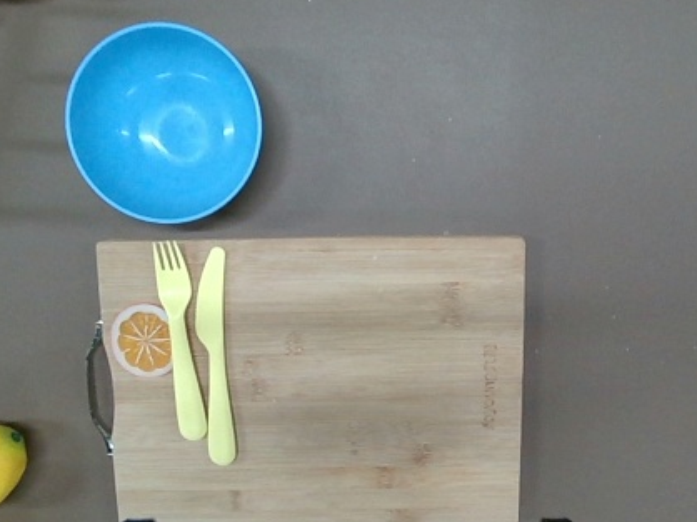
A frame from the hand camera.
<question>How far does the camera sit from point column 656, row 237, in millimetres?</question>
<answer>It's roughly 493 mm from the lens.</answer>
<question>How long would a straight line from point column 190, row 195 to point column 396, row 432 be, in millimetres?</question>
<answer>roughly 241 mm</answer>
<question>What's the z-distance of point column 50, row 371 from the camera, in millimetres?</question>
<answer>Point column 50, row 371 sits about 528 mm away.</answer>
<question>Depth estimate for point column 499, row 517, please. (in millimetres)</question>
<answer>Roughly 512 mm from the viewpoint.</answer>
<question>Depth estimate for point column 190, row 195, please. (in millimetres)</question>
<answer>Roughly 484 mm.</answer>
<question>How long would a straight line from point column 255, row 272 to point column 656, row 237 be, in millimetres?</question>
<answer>Roughly 313 mm.</answer>
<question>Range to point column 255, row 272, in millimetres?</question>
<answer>Depth: 501 mm.</answer>
